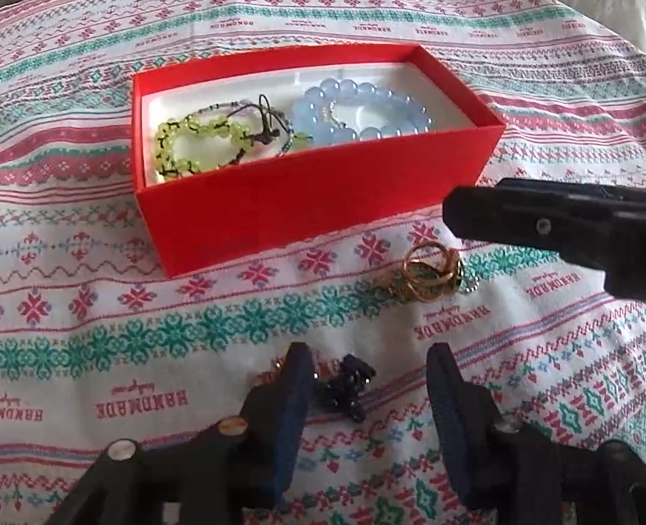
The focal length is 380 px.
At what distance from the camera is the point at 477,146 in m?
0.18

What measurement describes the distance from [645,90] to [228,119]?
1.646 ft

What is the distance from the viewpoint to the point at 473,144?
17.4cm

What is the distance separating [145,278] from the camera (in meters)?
0.16

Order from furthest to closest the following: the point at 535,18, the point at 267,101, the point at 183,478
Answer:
the point at 535,18
the point at 267,101
the point at 183,478

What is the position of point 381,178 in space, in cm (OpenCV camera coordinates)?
(2.7, -3.9, 16.9)

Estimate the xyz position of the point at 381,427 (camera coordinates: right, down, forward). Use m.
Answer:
(0.021, 0.063, 0.134)

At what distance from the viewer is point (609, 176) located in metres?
0.25

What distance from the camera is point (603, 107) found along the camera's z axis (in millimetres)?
323

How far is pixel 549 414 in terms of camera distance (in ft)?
0.42

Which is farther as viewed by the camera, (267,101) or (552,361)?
(267,101)

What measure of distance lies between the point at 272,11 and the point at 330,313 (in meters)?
0.31

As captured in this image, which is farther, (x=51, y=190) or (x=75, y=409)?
(x=51, y=190)

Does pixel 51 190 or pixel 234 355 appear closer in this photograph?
pixel 234 355

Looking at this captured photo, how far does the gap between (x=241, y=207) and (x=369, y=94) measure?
104 mm

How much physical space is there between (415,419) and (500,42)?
0.42 meters

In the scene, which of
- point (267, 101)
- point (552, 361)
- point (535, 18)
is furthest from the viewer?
point (535, 18)

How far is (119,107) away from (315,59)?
0.458 feet

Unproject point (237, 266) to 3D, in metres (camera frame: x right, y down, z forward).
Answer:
(-0.039, 0.002, 0.170)

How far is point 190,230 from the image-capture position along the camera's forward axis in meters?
0.15

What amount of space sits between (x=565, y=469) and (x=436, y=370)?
1.91 inches

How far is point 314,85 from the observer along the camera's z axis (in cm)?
19.9

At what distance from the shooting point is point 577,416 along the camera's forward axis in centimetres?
12.6
